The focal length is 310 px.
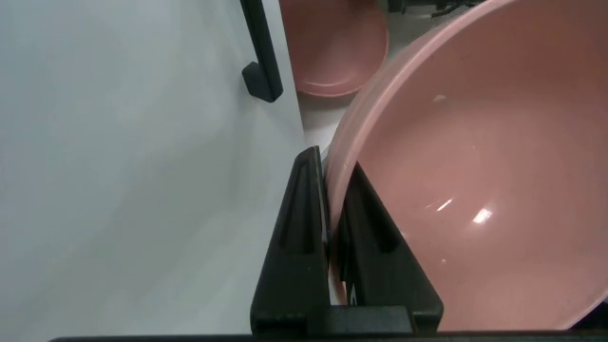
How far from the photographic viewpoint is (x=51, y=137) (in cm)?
13.3

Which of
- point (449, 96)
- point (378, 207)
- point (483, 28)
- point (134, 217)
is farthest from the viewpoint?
point (134, 217)

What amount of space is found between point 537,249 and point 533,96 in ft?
0.250

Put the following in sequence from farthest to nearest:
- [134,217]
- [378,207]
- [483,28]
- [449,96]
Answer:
[134,217] > [449,96] > [483,28] > [378,207]

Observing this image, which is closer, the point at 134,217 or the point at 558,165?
the point at 558,165

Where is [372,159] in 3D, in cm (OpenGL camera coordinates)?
(3.1, 0.8, -14.2)

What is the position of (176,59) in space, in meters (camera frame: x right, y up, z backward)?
(-0.066, 0.061, -0.165)

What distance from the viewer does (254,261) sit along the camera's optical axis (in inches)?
14.63

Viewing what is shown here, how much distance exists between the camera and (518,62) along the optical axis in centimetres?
13.1

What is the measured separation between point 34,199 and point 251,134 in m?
0.142

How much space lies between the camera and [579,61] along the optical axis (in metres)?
0.127

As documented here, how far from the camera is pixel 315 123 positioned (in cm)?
44.0

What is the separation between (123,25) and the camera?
136mm

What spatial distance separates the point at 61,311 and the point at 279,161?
0.197 metres

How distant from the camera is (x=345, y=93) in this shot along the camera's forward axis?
0.455 meters

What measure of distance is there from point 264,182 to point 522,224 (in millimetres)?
208

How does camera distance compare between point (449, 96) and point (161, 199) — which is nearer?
point (449, 96)

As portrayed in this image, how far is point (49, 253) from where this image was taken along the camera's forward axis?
6.17 inches

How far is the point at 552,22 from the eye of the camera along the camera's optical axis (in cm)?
11.5

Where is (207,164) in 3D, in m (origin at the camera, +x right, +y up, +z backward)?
(-0.067, 0.008, -0.223)

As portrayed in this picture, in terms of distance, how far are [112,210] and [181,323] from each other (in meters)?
0.174

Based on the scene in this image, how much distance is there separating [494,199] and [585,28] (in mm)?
83

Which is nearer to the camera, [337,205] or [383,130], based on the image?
[337,205]
